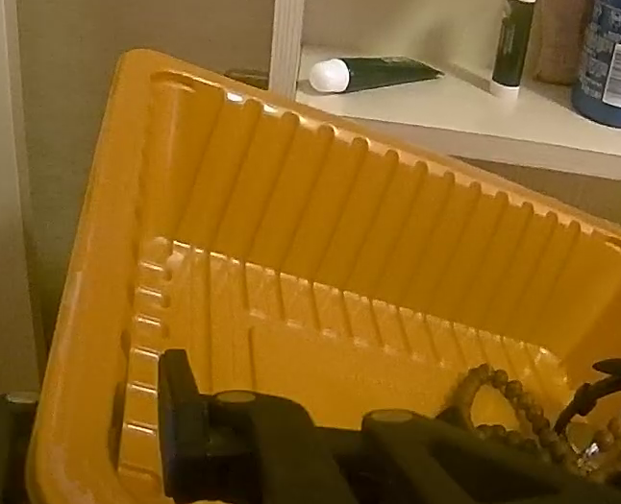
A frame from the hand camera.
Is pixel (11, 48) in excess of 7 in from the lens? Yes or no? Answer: yes
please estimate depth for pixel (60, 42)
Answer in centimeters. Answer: 38.6 cm.
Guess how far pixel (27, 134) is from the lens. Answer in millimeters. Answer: About 419 mm from the camera.
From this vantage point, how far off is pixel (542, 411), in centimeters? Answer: That's 30.2 cm.
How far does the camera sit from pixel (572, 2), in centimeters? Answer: I'd say 35.7 cm.
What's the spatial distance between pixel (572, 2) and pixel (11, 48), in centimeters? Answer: approx 30.9 cm
